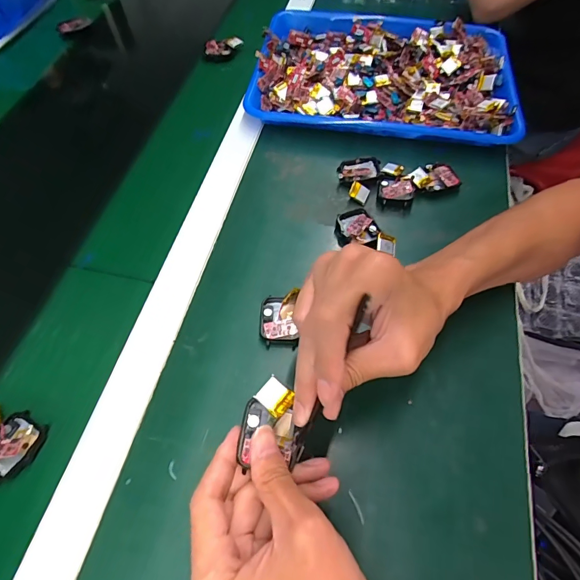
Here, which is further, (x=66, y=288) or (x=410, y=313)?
(x=66, y=288)

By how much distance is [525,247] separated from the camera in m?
0.331

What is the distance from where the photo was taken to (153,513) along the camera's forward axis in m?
0.290

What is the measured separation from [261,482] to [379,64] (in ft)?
1.717

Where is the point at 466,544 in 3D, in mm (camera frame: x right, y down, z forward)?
(122, 176, 282)

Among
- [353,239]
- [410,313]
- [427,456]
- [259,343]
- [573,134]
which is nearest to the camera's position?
[410,313]

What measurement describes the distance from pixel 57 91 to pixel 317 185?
3.952 feet

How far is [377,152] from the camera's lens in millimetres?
467

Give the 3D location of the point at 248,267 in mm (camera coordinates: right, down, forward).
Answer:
(-41, -23, 396)

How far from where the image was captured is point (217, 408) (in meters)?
0.325

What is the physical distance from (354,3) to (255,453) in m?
0.750

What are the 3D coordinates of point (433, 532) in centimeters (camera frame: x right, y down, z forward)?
(10.1, 17.0, 28.6)

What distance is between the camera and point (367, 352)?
246 millimetres

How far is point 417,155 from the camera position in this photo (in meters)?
0.464

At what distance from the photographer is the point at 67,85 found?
4.033 feet

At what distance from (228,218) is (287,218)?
0.204ft

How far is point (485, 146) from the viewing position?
458 mm

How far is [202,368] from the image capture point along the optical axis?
1.127 feet

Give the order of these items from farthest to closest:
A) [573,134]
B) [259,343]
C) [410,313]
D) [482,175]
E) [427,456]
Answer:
[573,134]
[482,175]
[259,343]
[427,456]
[410,313]

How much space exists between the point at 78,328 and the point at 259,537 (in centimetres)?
25.3

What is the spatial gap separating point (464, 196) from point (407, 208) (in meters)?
0.073

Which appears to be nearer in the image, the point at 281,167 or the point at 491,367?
the point at 491,367

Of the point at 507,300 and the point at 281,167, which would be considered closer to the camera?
the point at 507,300
